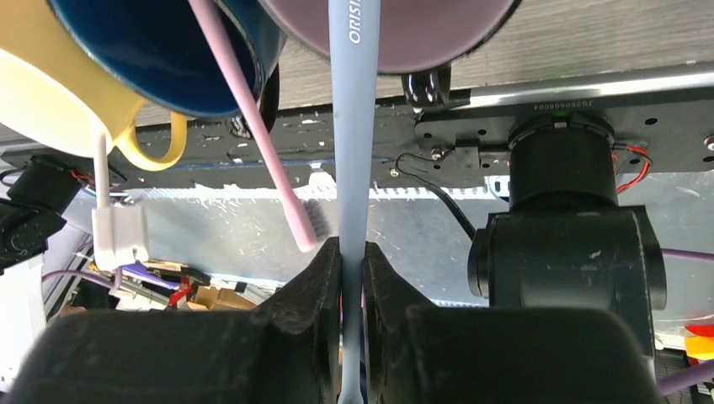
What's the 3D distance the point at (x=521, y=270) to the blue toothbrush seen at (x=349, y=101)? 14.1 cm.
Camera distance of the blue toothbrush seen at (x=349, y=101)? 8.1 cm.
20 cm: is the mauve mug seen at (x=439, y=25) farther than that from the camera? No.
the camera and the pink toothbrush seen at (x=253, y=118) less than 25 cm apart? Yes.
What's the camera's distance to the navy mug seen at (x=152, y=50)? 18.6 cm.
Depth of the point at (x=237, y=174) from the viewer? 41.5 cm.
Judge whether the point at (x=204, y=163) lies more than 90 cm away from the camera. No.
Between the point at (x=590, y=285) and the point at (x=620, y=50), which is nearer the lens? The point at (x=590, y=285).
